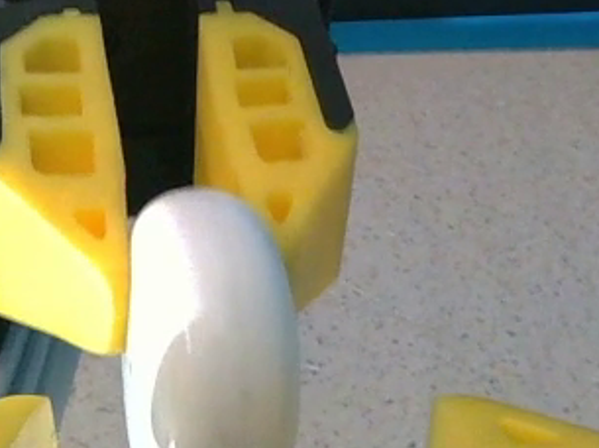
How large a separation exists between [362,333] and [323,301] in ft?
0.110

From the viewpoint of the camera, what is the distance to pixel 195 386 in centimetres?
9.5

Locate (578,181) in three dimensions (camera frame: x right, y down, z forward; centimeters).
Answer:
(19.7, -3.1, 56.5)

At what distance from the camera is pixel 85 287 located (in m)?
0.116

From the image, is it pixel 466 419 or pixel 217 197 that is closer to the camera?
pixel 466 419

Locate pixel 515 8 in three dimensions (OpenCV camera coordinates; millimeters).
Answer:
(210, -211, 756)

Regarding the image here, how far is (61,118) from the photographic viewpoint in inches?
5.05

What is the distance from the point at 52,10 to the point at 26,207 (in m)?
0.049

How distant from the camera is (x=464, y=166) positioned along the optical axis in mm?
582

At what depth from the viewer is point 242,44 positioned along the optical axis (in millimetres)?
149

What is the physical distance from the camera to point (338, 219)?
0.441 feet

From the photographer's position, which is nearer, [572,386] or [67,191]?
[67,191]

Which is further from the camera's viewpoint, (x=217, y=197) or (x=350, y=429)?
(x=350, y=429)

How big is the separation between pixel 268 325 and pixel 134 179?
100mm

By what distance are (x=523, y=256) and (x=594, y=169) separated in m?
0.108

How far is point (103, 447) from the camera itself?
1.383 feet

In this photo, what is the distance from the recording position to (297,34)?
0.499 feet

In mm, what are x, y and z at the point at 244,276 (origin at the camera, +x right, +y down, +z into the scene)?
(-7, 6, 99)

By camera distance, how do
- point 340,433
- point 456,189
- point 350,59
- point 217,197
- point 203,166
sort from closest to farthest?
1. point 217,197
2. point 203,166
3. point 340,433
4. point 456,189
5. point 350,59

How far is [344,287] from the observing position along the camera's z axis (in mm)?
500

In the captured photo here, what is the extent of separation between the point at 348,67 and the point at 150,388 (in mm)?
609

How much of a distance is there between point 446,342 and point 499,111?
0.239m

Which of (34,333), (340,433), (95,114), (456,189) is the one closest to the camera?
(95,114)
